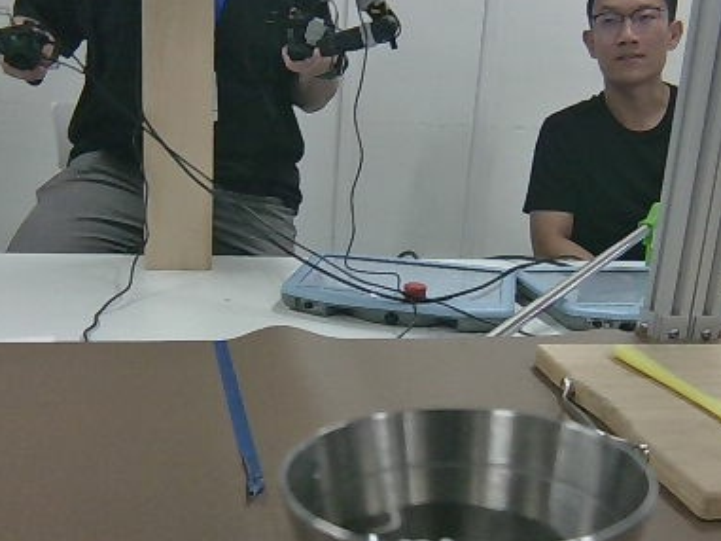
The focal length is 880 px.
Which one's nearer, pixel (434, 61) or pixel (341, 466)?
Pixel (341, 466).
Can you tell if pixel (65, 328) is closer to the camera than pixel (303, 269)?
Yes.
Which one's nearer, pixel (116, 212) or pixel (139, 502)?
Pixel (139, 502).
